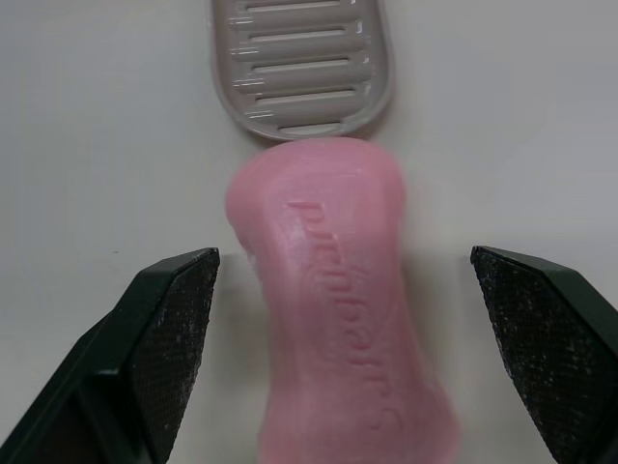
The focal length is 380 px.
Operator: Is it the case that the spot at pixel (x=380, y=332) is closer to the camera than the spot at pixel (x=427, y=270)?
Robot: Yes.
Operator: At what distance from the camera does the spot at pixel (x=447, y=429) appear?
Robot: The image puts the spot at pixel (x=447, y=429) at a depth of 0.082 m.
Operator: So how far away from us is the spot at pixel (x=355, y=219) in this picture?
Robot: The distance between the lens and the spot at pixel (x=355, y=219) is 0.086 m.
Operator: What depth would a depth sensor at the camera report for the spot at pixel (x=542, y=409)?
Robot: Along the camera's viewing axis, the spot at pixel (x=542, y=409) is 0.071 m out.
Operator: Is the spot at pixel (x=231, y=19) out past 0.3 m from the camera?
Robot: No.
